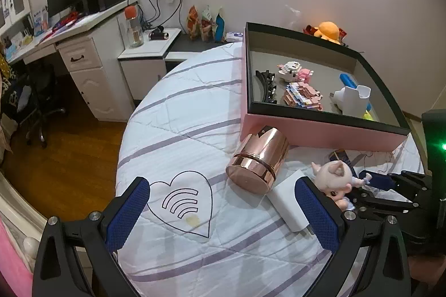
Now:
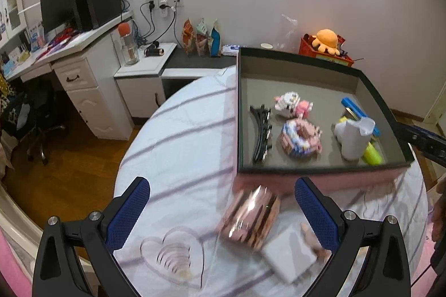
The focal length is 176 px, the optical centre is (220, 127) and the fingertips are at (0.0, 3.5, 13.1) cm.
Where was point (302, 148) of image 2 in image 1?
[304, 103]
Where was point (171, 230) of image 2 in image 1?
[179, 173]
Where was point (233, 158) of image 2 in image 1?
[241, 110]
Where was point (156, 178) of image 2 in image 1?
[167, 126]
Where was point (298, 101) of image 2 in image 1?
[299, 68]
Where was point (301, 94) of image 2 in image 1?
[302, 64]
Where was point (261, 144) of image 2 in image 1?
[267, 99]
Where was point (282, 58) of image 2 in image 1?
[287, 36]
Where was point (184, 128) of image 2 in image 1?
[194, 86]
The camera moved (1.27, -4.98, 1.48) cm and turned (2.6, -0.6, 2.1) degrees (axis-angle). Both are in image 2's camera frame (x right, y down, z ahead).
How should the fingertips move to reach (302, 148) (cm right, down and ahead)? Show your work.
Same point in image 1: (304, 103)
Lens distortion: too large to triangulate
Depth ≈ 19.5 cm
Right of the camera ≈ 9.8 cm
Down from the camera ≈ 2.5 cm
Offset = (right, down, depth) - fingertips = (9.8, 2.5, 19.5) - (0.0, 3.5, 13.1) = (9.8, -1.0, 6.4) cm
Would closing now pinch that exact spot? no
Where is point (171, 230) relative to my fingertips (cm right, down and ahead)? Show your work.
Same point in image 1: (179, 173)
Lens distortion: too large to triangulate
Depth ≈ 15.2 cm
Right of the camera ≈ -5.0 cm
Down from the camera ≈ 10.4 cm
Offset = (right, down, depth) - fingertips = (-5.0, 10.4, 15.2) - (0.0, 3.5, 13.1) = (-5.0, 6.9, 2.1) cm
Would closing now pinch that exact spot? no
